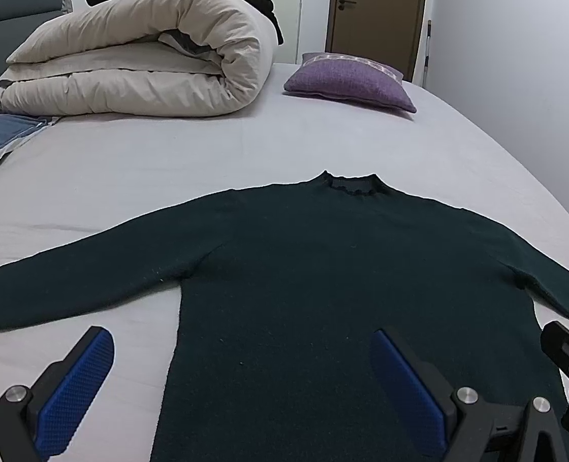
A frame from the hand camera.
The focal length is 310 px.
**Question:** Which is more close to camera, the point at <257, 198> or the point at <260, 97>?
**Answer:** Going with the point at <257, 198>.

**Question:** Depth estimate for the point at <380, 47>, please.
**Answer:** It's roughly 236.8 cm from the lens.

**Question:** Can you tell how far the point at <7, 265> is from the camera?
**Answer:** Roughly 29.5 cm.

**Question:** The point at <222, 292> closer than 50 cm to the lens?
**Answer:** yes

